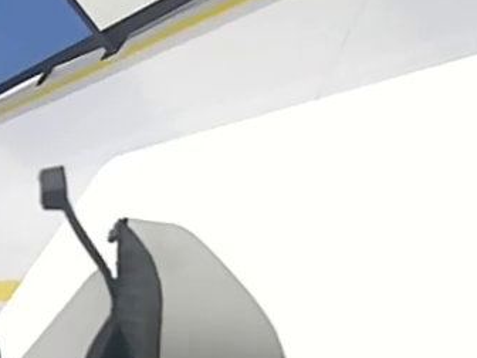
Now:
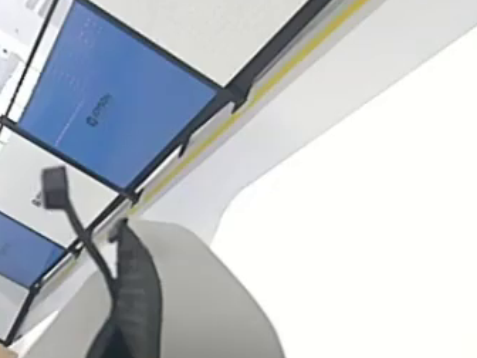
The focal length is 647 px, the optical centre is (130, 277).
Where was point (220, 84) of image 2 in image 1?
[97, 27]
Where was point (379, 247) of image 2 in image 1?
[256, 258]
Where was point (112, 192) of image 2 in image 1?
out of view
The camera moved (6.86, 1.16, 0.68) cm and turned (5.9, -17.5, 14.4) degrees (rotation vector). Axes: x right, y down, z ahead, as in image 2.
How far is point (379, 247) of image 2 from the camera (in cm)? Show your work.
Match in image 1: (256, 258)
Lens distortion: small
Corrected for the turn = (256, 258) rotated by (-5.9, 17.5, -14.4) degrees = (478, 265)
Shift in x = 478 − 379 = 99 px
Pixels from centre = 478 − 130 = 348 px
Depth = (focal length × move right − pixels from centre × move ahead) / shift = (647 × 6.86 − 348 × 0.68) / 99 = (4438.42 − 236.64) / 99 = 4201.78 / 99 = 42.4 cm
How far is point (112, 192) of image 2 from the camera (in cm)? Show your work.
Match in image 1: out of view, so can't triangulate
Depth ≈ 431.9 cm
